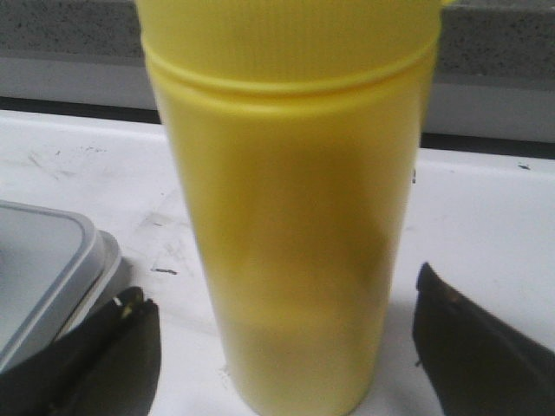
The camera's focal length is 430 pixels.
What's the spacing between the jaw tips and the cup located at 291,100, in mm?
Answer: approx. 63mm
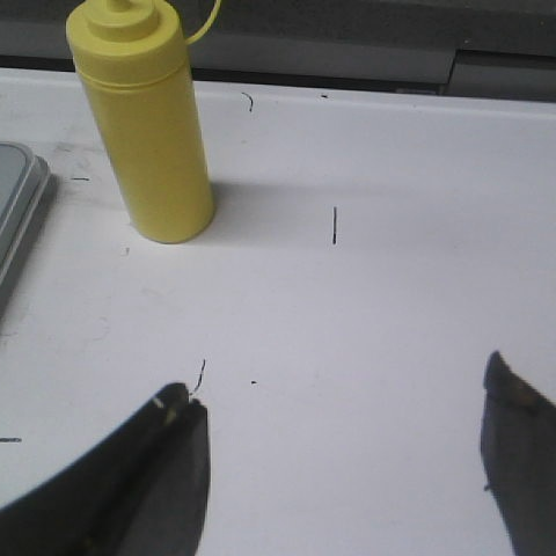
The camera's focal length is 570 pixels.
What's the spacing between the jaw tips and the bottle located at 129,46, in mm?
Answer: approx. 259mm
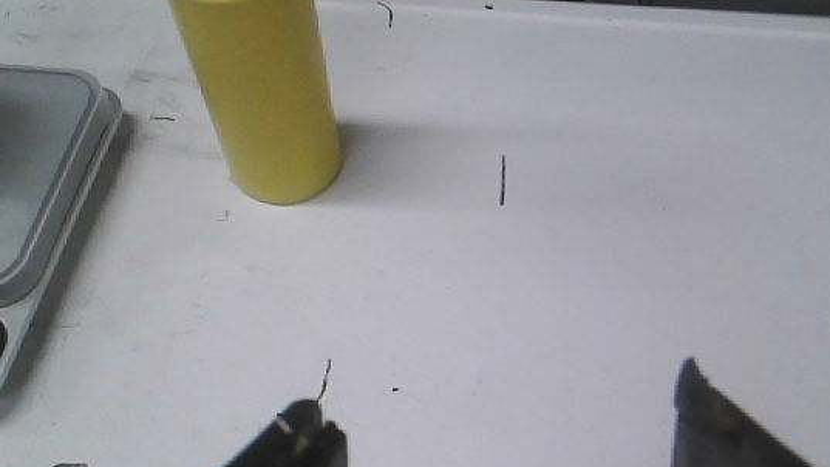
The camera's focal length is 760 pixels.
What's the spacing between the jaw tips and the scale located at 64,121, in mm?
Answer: approx. 383mm
